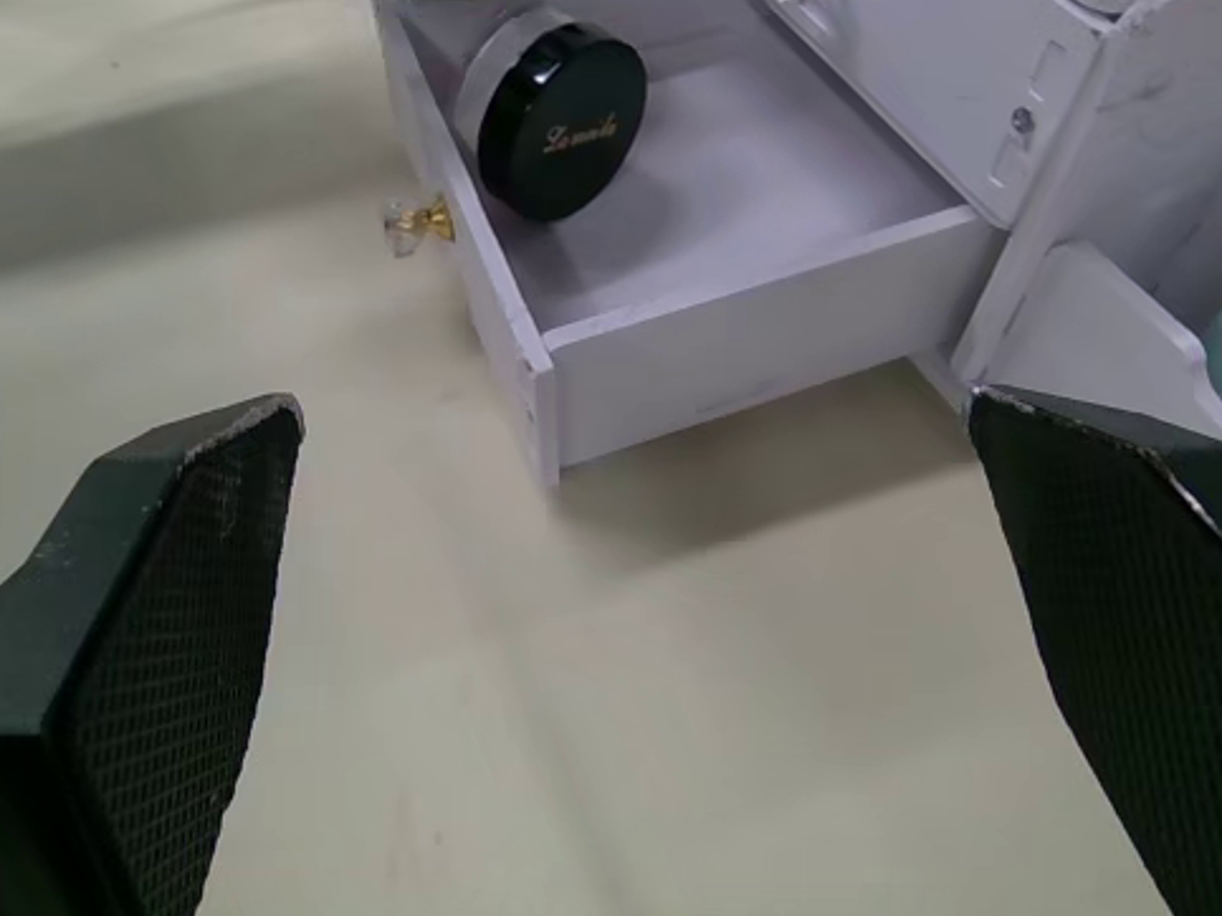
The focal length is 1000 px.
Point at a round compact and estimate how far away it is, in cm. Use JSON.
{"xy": [555, 89], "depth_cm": 25.5}
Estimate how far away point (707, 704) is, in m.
0.22
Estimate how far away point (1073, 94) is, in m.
0.19
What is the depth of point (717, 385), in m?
0.24
